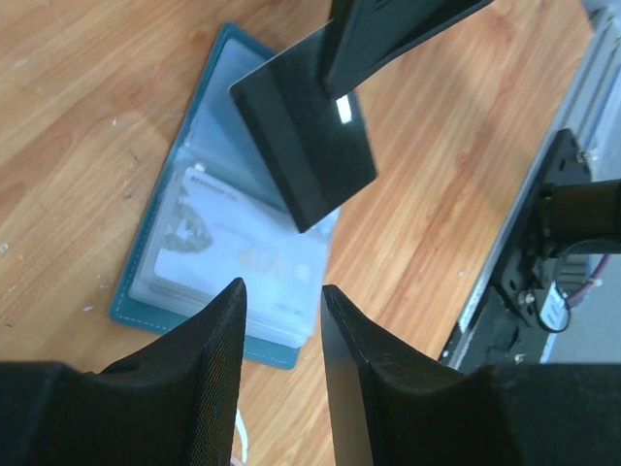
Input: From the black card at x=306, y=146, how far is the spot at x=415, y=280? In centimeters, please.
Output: roughly 15.2 cm
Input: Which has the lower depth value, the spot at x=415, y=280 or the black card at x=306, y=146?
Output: the black card at x=306, y=146
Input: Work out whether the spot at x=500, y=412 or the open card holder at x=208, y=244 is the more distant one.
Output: the open card holder at x=208, y=244
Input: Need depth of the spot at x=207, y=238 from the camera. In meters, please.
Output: roughly 0.190 m
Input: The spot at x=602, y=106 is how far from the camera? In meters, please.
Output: roughly 0.499 m
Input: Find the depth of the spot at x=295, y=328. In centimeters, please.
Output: roughly 21.4 cm
